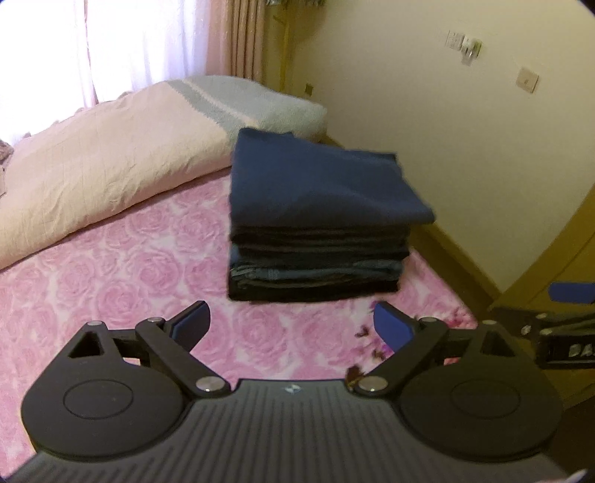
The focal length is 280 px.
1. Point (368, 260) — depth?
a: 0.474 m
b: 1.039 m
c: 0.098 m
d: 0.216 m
a: 0.474 m
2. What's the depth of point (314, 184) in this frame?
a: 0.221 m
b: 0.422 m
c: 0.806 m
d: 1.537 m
b: 0.422 m
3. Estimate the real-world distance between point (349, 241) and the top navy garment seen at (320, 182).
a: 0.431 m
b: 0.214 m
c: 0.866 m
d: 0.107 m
d: 0.107 m
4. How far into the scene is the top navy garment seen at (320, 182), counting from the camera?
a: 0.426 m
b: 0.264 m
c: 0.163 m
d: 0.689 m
a: 0.426 m
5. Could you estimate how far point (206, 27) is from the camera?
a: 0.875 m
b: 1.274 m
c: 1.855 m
b: 1.274 m
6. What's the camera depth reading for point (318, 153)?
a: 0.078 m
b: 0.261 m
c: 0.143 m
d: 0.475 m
d: 0.475 m
